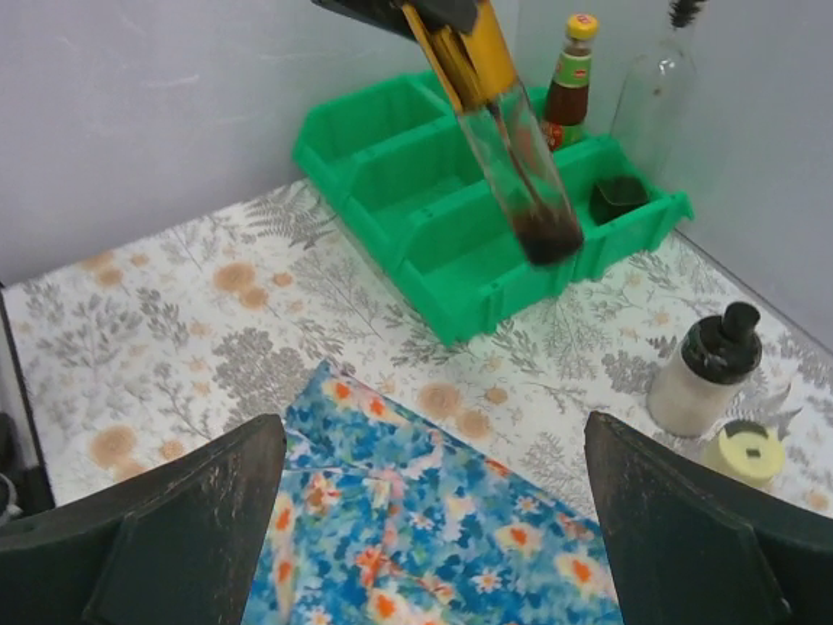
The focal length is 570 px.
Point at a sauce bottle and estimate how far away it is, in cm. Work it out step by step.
Location: (568, 97)
Edges: (553, 79), (588, 86)
Size in the image = sqrt((588 - 553)**2 + (86 - 79)**2) = 36 px
Actual size ~ 4.1 cm
Depth = focal length * actual size / size in the image = 570 * 4.1 / 36 = 64.9 cm
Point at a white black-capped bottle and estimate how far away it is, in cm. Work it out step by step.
Location: (719, 354)
Edges: (680, 347), (739, 389)
Size in the image = sqrt((739 - 680)**2 + (389 - 347)**2) = 72 px
Actual size ~ 5.7 cm
Depth = focal length * actual size / size in the image = 570 * 5.7 / 72 = 45.1 cm
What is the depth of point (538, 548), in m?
0.455
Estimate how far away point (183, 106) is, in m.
0.631
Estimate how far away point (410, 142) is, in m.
0.652
